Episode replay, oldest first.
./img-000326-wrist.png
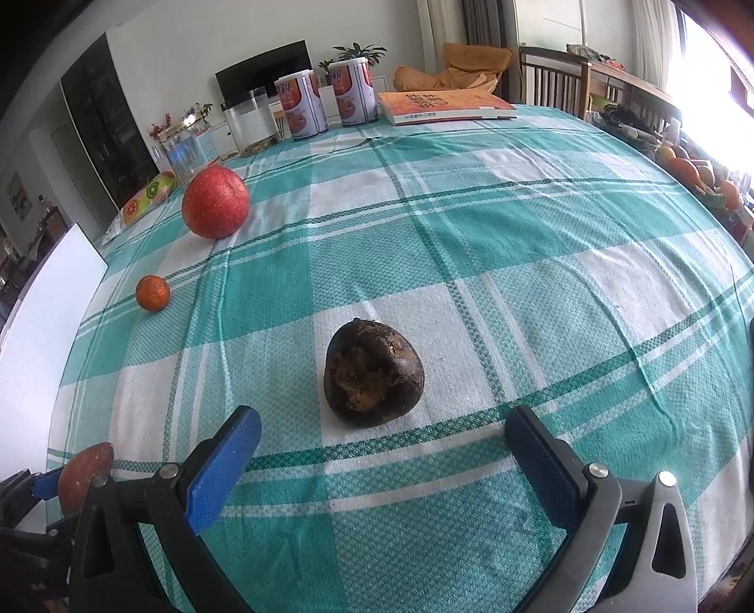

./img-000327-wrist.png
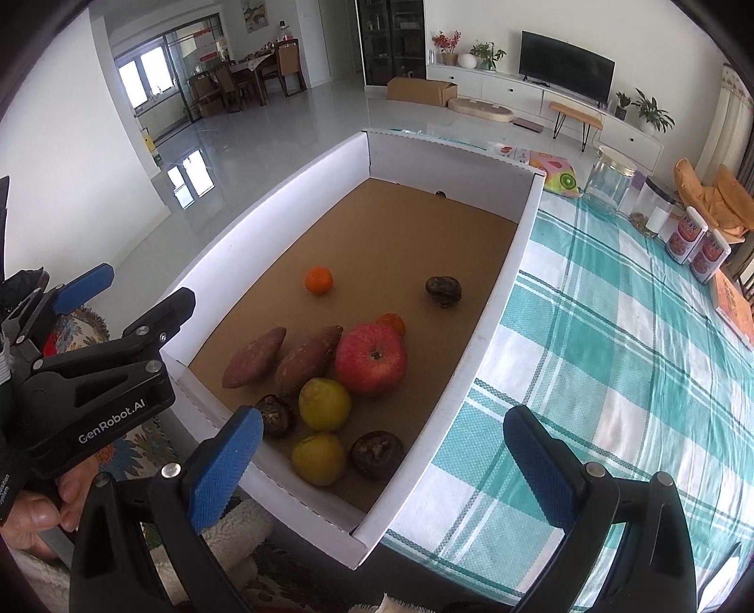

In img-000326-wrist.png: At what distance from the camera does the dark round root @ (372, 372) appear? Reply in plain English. Roughly 4 inches from the viewpoint.
